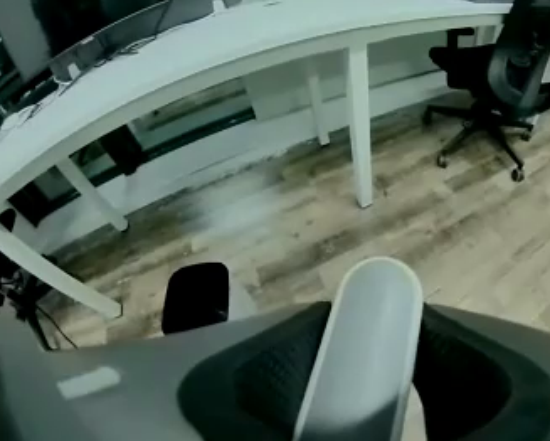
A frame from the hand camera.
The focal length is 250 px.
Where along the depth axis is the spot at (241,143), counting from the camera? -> 148.5 cm from the camera.
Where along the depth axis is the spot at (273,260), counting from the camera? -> 106.3 cm from the camera.
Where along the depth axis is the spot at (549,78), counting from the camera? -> 46.2 cm from the camera.
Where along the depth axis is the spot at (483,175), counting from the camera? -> 90.4 cm from the camera.
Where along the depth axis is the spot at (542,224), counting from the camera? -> 67.1 cm from the camera.
